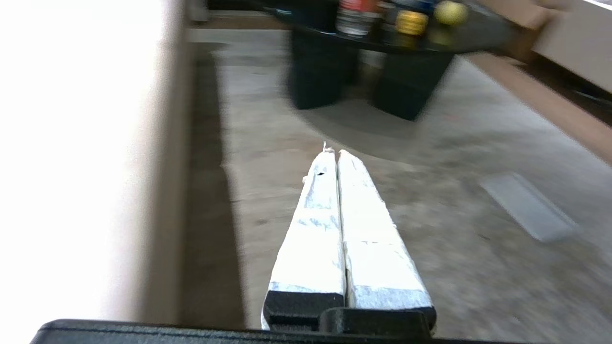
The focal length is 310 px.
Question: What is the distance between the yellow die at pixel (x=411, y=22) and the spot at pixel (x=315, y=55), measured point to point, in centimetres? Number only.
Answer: 37.4

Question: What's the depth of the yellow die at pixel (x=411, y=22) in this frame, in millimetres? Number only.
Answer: 875

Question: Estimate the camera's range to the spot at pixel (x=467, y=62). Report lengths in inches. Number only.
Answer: 74.3

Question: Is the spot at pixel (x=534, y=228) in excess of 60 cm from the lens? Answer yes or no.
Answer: Yes.

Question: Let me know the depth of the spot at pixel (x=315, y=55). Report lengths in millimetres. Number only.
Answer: 1137

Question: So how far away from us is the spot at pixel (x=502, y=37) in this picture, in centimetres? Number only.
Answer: 97.1

